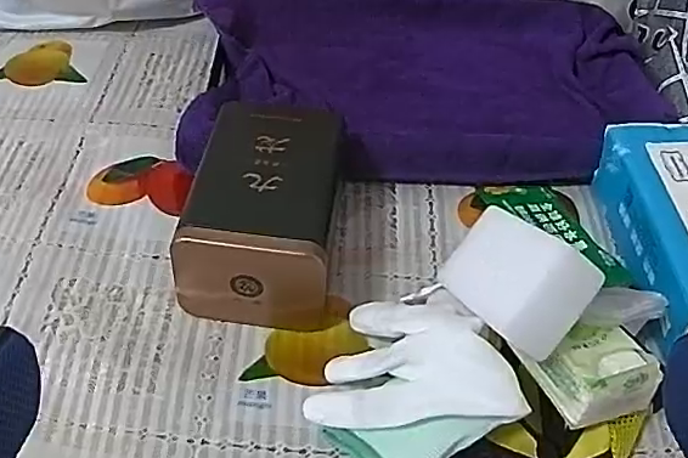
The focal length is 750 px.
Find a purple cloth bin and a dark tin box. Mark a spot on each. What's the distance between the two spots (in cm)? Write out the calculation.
Purple cloth bin: pixel (428, 79), depth ≈ 59.4 cm
Dark tin box: pixel (260, 207), depth ≈ 38.7 cm
Difference across the image ≈ 13.3 cm
Depth difference = 59.4 - 38.7 = 20.7 cm
Straight-line distance = √(difference across the image² + depth difference²) = √(13.3² + 20.7²) = 24.6 cm
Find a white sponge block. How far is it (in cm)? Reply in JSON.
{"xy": [522, 282], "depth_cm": 32.1}
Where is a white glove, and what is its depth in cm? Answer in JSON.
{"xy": [428, 358], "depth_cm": 33.1}
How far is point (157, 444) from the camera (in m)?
0.33
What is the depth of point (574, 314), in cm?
31.4
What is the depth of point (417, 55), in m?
0.62
